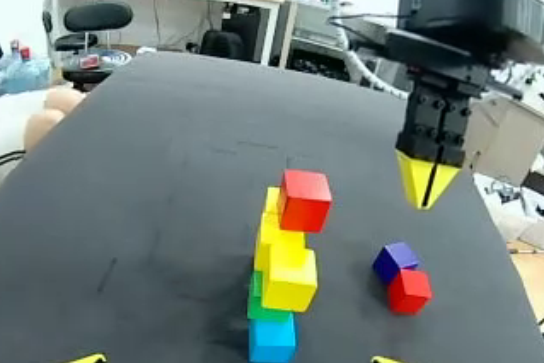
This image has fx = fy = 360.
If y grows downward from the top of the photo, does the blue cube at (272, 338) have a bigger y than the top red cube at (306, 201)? yes
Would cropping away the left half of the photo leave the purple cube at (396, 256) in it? yes
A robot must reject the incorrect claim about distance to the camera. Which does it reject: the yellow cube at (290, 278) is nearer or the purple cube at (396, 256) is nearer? the purple cube is nearer
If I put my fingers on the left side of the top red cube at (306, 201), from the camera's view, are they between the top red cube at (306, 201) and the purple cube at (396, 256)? no
